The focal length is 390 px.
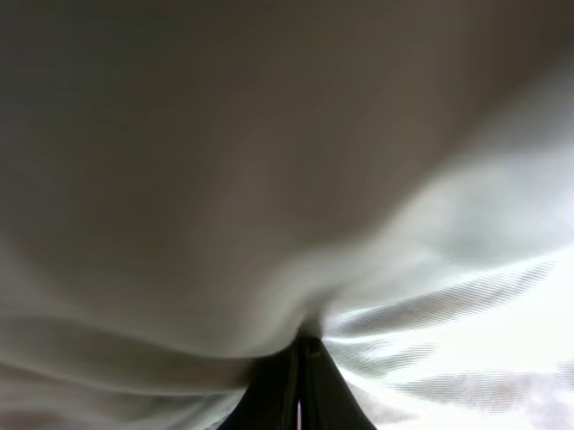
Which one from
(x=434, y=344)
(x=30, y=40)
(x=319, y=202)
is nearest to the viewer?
(x=30, y=40)

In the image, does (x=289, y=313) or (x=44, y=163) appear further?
(x=289, y=313)

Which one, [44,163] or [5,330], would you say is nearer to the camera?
[44,163]

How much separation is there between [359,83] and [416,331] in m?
0.07

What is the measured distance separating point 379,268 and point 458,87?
4.7cm

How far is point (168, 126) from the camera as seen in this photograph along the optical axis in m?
0.07

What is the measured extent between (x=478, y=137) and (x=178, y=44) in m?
0.06

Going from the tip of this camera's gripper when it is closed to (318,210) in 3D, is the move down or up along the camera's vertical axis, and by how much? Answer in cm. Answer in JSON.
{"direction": "up", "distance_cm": 3.5}

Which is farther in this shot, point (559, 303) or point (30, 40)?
point (559, 303)

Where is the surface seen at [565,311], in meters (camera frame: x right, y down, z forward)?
(0.080, 0.028, 0.107)

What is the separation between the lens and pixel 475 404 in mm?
125

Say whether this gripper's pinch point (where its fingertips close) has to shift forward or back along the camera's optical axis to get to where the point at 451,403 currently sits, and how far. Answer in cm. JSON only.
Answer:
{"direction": "forward", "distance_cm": 2.8}

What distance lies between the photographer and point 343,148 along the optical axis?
79 mm

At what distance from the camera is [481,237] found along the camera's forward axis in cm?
9.6

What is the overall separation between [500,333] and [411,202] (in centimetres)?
5.3

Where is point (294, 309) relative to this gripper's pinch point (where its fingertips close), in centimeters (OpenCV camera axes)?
(0.0, -0.9, 0.8)

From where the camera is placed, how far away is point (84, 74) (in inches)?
2.69

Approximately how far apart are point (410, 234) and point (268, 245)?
0.116ft

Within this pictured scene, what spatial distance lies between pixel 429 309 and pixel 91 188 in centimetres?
8.7

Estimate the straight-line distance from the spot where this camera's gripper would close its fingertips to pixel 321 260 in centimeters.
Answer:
2.3

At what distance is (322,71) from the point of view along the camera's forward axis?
69mm

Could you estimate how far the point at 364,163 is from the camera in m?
0.08

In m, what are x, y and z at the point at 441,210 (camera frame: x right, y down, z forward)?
(0.037, -0.001, 0.092)

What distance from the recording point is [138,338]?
4.04 inches

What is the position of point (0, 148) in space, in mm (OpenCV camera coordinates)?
(-54, -13, 75)

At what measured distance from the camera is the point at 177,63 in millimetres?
68

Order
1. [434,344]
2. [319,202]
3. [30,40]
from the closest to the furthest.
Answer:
1. [30,40]
2. [319,202]
3. [434,344]
